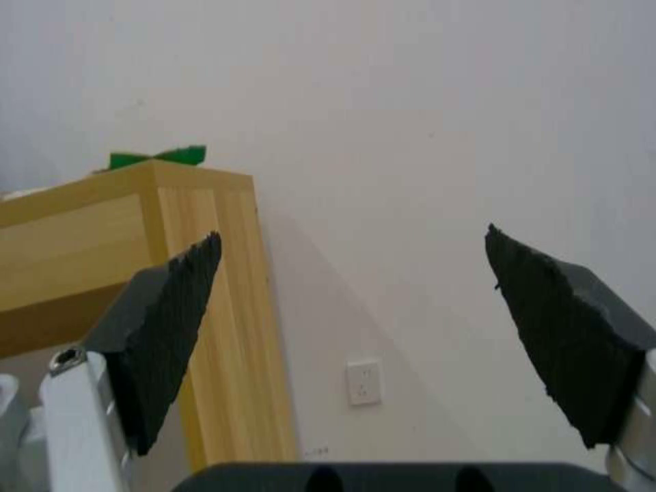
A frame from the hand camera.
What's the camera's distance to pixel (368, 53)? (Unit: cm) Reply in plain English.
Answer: Pixel (368, 53) sits 78.4 cm from the camera.
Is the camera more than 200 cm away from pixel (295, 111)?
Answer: no
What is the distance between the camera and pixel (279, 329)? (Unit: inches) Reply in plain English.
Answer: Looking through the camera, pixel (279, 329) is about 34.4 in away.
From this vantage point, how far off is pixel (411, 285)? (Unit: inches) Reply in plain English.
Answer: Pixel (411, 285) appears at a camera distance of 32.8 in.
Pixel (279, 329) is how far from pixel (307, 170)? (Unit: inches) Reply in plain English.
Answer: A straight line from pixel (307, 170) to pixel (279, 329) would be 12.5 in long.
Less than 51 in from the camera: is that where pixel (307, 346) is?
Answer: yes
